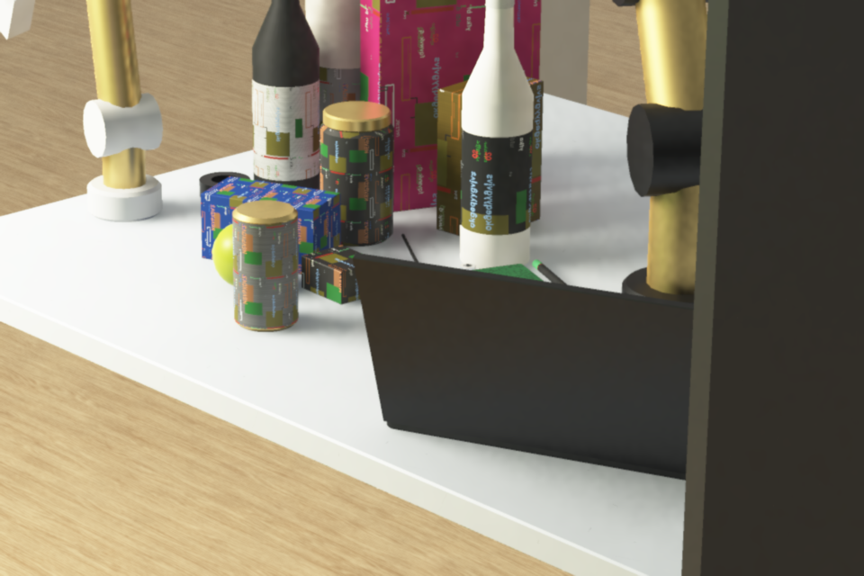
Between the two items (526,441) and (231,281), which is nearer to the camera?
(526,441)

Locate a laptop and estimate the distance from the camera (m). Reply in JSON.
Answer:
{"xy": [529, 364], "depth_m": 2.475}

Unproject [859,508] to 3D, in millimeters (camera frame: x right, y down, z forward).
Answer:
(367, 190, 2394)

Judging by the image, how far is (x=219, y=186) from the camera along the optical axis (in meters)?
3.034

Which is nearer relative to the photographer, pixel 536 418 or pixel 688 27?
pixel 536 418

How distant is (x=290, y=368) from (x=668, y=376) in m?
0.469

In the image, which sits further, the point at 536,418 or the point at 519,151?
the point at 519,151

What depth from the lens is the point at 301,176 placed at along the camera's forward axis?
3.171m

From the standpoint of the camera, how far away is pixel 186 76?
6.880 metres

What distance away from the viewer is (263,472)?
4.639m

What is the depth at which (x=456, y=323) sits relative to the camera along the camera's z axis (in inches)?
97.51

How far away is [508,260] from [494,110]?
0.560ft

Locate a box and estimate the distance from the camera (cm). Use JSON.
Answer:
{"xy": [331, 274], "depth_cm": 290.8}

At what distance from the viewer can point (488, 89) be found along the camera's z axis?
116.19 inches

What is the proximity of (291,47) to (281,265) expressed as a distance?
1.307 ft

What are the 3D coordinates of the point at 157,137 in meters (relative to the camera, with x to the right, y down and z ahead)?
(-0.309, -0.170, 3.141)

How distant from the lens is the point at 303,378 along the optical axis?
2715mm

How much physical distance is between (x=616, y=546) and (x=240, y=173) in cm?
103.4

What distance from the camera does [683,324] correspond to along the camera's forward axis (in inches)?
93.47
